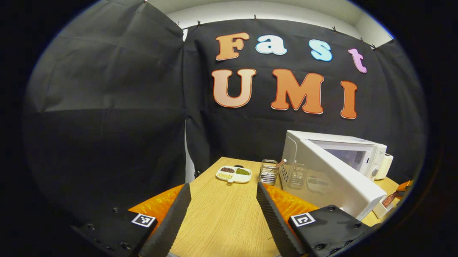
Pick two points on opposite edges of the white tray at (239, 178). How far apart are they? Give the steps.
Physical span: about 15.9 cm
Edge pixels: (216, 172), (251, 177)
Span in pixels = sqrt((251 - 216)^2 + (177 - 172)^2) = 35 px
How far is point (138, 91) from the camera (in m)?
0.652
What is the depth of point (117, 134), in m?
0.529
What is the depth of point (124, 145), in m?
0.563
